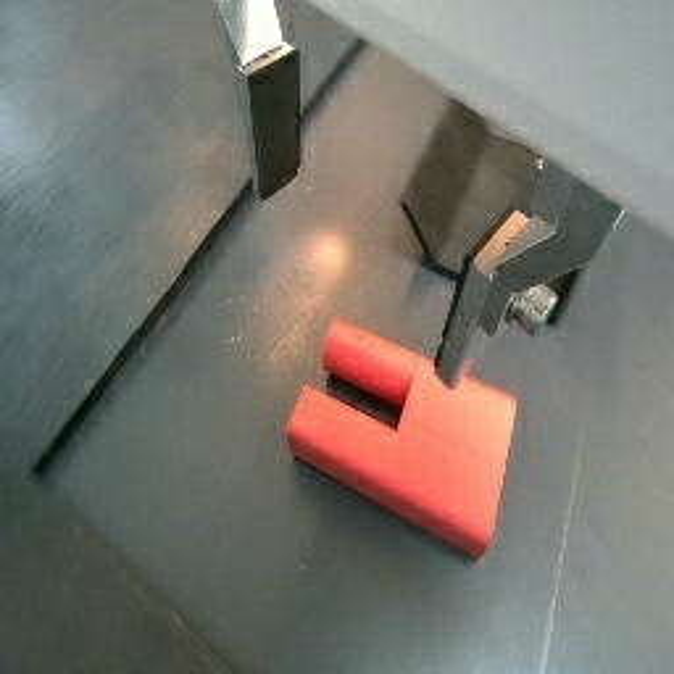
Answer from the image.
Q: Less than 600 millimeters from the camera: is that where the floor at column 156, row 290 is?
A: Yes.
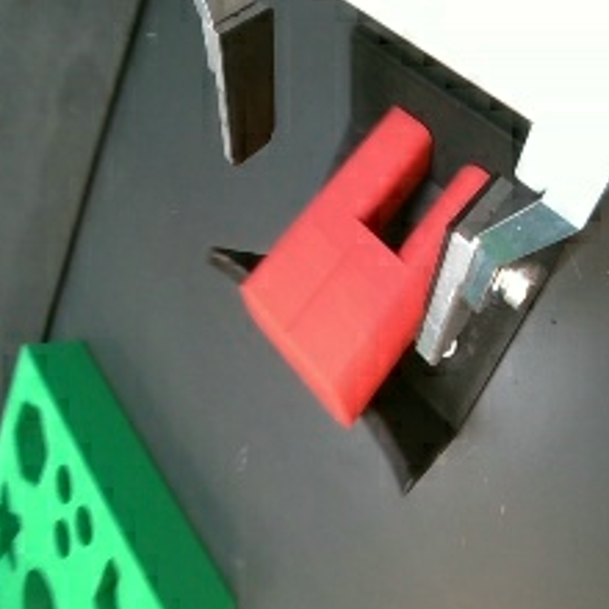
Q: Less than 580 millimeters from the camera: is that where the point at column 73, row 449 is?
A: Yes.
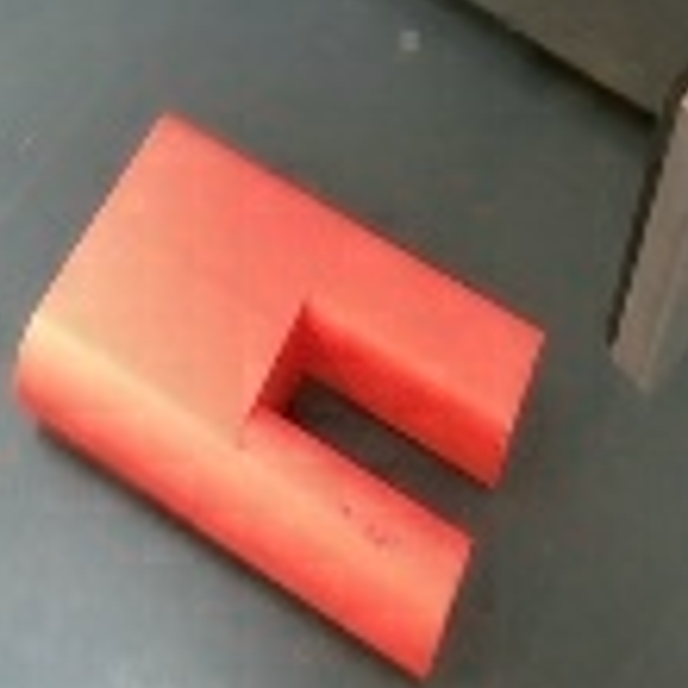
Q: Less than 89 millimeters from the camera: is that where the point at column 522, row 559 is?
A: No.
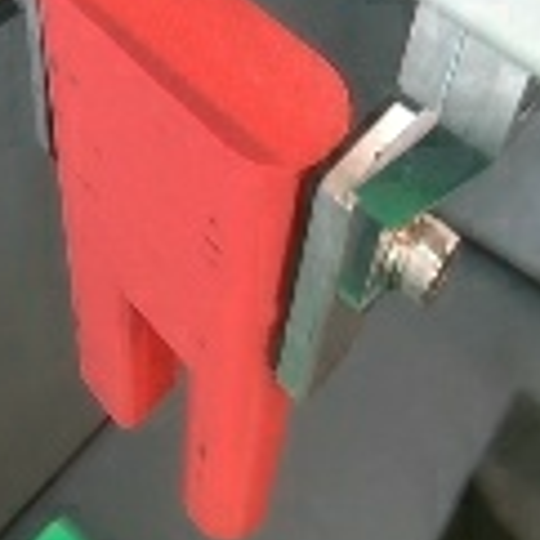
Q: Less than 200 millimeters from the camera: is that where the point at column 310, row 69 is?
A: Yes.
